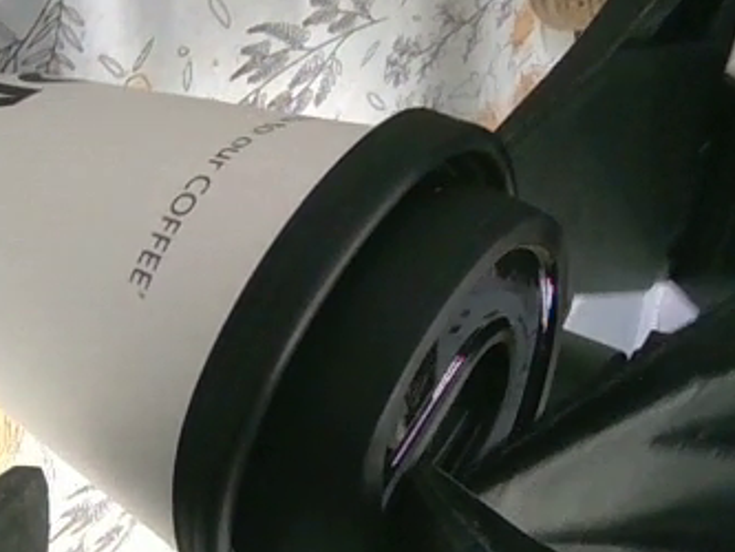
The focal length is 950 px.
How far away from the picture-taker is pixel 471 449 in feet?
0.501

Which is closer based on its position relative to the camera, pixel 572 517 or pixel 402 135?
pixel 402 135

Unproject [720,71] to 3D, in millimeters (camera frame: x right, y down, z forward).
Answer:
(72, -42, 212)

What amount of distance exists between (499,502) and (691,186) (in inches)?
4.18

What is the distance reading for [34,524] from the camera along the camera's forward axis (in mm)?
131

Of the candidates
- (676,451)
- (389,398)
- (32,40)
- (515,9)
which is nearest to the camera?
(389,398)

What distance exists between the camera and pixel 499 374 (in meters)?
0.153

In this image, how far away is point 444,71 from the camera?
374mm

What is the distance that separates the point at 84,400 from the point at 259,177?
1.66 inches

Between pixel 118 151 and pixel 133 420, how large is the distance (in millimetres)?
46

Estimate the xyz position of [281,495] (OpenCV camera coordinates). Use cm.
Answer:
(-1.2, 2.9, 12.4)

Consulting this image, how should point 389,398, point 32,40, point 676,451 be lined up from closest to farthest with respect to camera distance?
point 389,398 < point 676,451 < point 32,40

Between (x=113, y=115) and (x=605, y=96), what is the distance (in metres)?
0.101

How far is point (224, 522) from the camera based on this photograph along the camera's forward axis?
4.76 inches

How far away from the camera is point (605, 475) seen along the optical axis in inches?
6.03

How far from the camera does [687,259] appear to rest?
9.09 inches

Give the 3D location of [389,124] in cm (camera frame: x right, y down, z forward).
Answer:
(0.3, -2.1, 13.8)

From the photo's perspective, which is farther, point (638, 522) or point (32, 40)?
point (32, 40)

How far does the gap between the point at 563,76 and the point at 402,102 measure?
149 mm

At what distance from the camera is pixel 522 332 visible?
0.498 ft

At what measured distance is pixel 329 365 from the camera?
0.122 m

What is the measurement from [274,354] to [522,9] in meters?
0.324

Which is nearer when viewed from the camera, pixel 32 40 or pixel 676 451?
pixel 676 451
